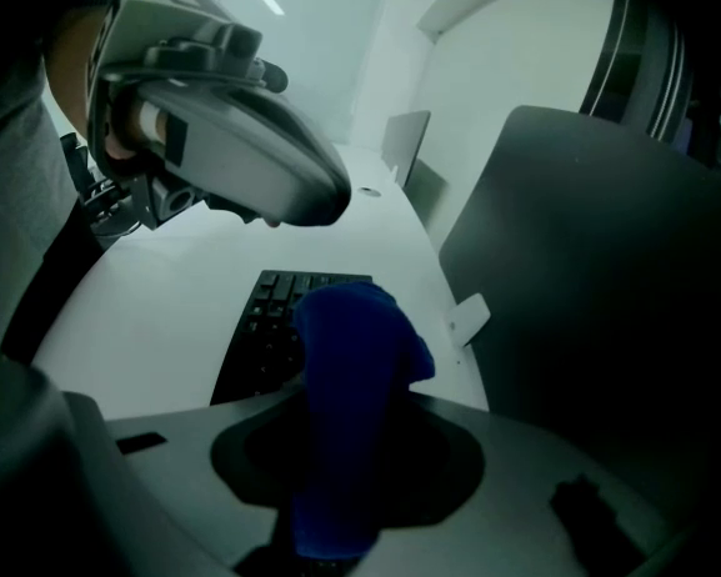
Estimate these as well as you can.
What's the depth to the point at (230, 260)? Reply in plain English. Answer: The point at (230, 260) appears at a camera distance of 22.4 centimeters.
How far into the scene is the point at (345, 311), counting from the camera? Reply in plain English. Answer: The point at (345, 311) sits 8.7 centimeters from the camera.
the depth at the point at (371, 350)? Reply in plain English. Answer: The camera sees the point at (371, 350) at a depth of 8.0 centimeters.
